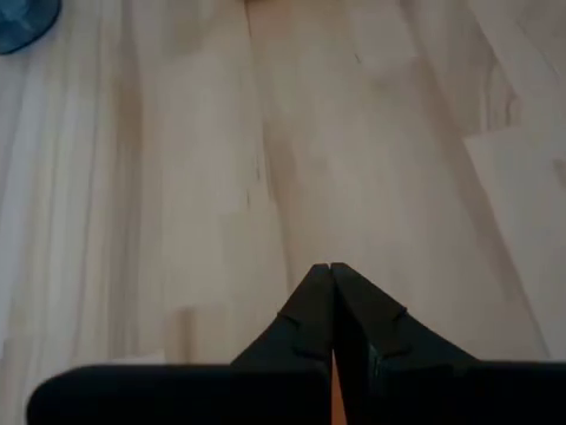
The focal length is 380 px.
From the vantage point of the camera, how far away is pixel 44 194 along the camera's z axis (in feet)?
1.135

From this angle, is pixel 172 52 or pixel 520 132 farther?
pixel 172 52

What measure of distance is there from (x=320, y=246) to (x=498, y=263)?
0.111m

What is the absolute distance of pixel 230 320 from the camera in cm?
25.7

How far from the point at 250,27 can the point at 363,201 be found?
211 mm

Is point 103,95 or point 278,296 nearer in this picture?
point 278,296

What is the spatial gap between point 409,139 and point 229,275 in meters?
0.162

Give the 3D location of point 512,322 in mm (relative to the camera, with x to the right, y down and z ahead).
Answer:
(132, 63, 215)

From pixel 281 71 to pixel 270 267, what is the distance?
173 mm

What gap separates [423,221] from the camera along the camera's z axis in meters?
0.251

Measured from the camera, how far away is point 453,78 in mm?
286

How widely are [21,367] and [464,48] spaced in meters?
0.415

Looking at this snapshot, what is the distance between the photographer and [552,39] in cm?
27.9

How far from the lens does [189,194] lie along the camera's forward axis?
30.5cm

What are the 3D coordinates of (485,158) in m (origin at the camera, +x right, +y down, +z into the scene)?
(0.137, -0.036, 0.256)

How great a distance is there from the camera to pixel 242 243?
10.92 inches

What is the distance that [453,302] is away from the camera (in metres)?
0.227

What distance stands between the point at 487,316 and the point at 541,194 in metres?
0.088

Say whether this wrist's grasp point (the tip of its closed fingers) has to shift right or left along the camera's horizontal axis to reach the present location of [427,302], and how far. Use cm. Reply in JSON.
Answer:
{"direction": "right", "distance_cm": 7.6}

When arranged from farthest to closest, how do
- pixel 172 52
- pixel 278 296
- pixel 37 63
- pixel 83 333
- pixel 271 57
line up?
pixel 37 63 → pixel 172 52 → pixel 271 57 → pixel 83 333 → pixel 278 296

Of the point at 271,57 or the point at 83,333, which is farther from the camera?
the point at 271,57

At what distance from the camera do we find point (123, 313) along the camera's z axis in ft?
0.918

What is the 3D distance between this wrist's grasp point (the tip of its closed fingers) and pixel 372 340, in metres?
0.045

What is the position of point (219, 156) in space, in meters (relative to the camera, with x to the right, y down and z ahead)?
(-0.051, -0.046, 0.313)

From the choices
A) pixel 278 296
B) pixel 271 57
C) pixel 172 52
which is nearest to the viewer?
pixel 278 296

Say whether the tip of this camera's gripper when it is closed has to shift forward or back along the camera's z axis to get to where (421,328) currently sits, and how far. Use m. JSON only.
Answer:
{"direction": "back", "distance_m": 0.042}

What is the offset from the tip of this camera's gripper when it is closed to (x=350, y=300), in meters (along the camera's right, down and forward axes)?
(0.002, -0.002, -0.029)
